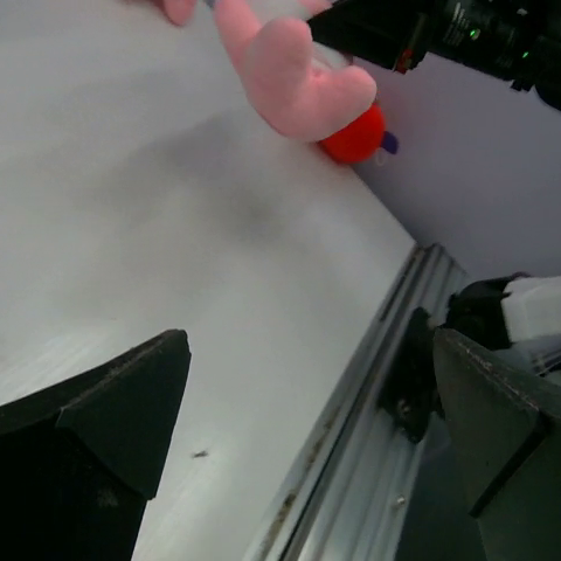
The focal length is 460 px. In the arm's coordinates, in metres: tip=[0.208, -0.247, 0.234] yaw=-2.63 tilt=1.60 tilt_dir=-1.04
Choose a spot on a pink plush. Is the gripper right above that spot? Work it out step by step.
Pink plush: at (307, 99)
Going straight down, the gripper lands at: (97, 501)
Error right in the image ≈ 0.015 m
Error up in the image ≈ 0.229 m
Image right, in the arm's axes = (cos(yaw), sin(yaw)) = (cos(-2.63), sin(-2.63)) = (-0.872, -0.490)
Image up, in the arm's axes = (-sin(yaw), cos(yaw)) = (0.490, -0.872)
Move = error right × image right + error up × image up = 0.015 × (-0.872, -0.490) + 0.229 × (0.490, -0.872) = (0.099, -0.207) m
New position = tip + move = (0.208, -0.247) + (0.099, -0.207) = (0.307, -0.454) m
Length of the move = √(0.099² + (-0.207)²) = 0.229 m
Lined up (within 0.02 m)? 0.229 ≥ 0.02, so no
